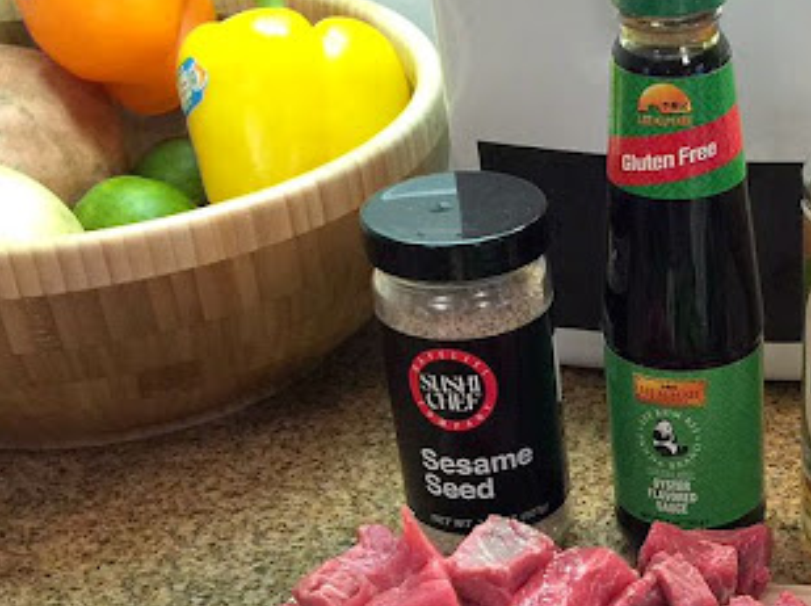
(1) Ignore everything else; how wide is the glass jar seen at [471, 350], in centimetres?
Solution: I'd say 5.0 cm.
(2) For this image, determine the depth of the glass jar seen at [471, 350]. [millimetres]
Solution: Around 759 mm.
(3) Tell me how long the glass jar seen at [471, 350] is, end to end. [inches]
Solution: Best guess, 4.0 in.
